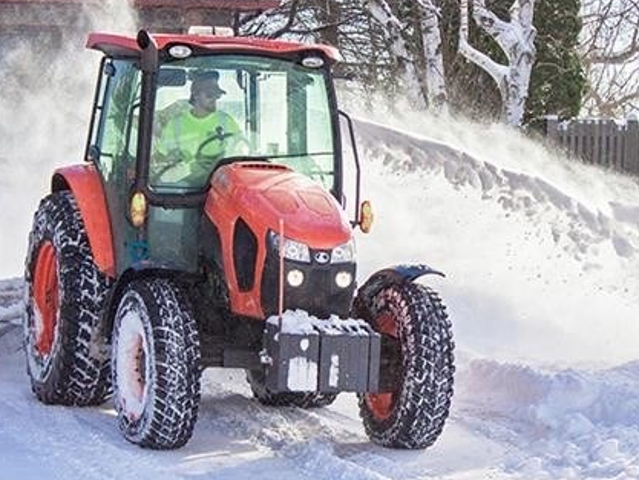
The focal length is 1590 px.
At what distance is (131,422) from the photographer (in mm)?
8165

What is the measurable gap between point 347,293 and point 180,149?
130 centimetres

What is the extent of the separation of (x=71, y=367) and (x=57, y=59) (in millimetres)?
12225

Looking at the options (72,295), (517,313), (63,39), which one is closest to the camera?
(72,295)

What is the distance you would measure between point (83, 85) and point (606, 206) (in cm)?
723

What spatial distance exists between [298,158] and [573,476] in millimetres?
2525

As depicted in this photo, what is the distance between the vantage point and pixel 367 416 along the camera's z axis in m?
8.42

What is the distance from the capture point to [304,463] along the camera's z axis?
25.8 feet

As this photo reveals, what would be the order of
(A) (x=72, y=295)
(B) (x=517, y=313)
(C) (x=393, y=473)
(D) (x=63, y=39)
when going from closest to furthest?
(C) (x=393, y=473) → (A) (x=72, y=295) → (B) (x=517, y=313) → (D) (x=63, y=39)

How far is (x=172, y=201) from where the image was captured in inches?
338

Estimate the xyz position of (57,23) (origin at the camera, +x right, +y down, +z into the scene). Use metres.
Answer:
(-3.43, -2.83, 20.78)

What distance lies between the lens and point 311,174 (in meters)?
9.02

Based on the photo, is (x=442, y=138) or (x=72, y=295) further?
(x=442, y=138)

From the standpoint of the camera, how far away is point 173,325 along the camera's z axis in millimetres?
7872

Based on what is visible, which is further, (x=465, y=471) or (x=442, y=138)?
(x=442, y=138)

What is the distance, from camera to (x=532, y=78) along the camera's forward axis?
74.8 feet

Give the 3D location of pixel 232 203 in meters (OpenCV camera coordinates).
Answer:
(-0.45, -0.19, 8.25)

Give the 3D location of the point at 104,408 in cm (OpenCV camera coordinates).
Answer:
(-124, 98, 927)

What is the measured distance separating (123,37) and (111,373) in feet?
6.34

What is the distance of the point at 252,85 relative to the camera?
29.4 ft

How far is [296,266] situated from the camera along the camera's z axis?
7.95 m

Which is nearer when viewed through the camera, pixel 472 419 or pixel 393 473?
pixel 393 473

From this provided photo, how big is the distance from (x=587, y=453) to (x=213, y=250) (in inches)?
86.9
